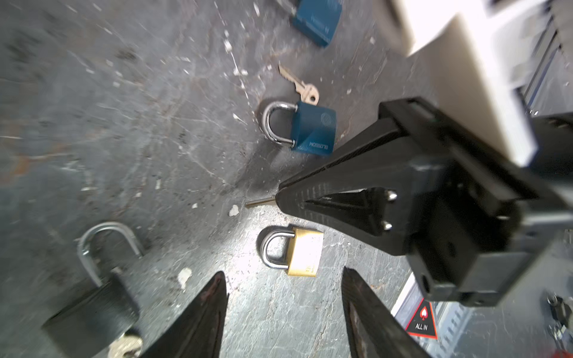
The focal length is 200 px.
### At what distance from the camera does the blue padlock near column 312, row 130 appear?
roughly 159 millimetres

### Next: the point at column 103, row 218 or the brass padlock near column 305, row 251, which is closer to the camera?
the point at column 103, row 218

### is the point at column 456, row 321 behind the loose key near column 299, row 85 depth-wise
Write 1 for yes and 0 for no.
1

